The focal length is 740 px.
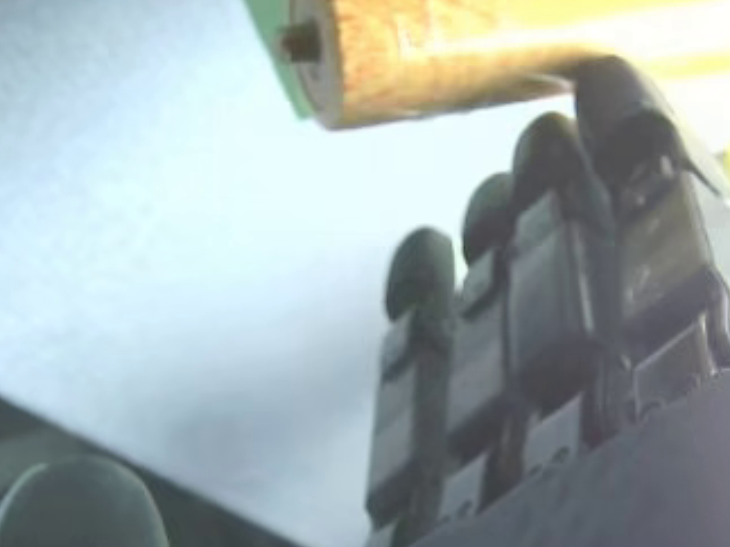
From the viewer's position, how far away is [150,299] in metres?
0.316

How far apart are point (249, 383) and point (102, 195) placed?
0.159 metres

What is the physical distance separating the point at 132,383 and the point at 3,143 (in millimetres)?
151

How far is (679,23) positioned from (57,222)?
0.201m

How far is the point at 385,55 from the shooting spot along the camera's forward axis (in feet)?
0.448

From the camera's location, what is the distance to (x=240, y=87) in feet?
0.823

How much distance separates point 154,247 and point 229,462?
21.5 centimetres

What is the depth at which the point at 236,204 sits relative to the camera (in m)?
0.290

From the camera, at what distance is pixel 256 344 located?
0.373m

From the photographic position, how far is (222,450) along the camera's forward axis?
0.451 meters

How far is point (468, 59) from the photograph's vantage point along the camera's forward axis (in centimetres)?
14.3

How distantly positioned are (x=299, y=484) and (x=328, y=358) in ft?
0.551

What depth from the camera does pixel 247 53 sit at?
24.3cm

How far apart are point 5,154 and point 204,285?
0.327ft

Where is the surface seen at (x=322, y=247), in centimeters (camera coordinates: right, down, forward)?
(-1.8, -1.1, 33.0)

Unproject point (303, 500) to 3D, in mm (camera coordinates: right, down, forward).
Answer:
(-48, 175, 565)

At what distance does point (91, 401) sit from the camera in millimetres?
357

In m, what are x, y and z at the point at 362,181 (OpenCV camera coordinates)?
(0.000, -0.036, 0.306)
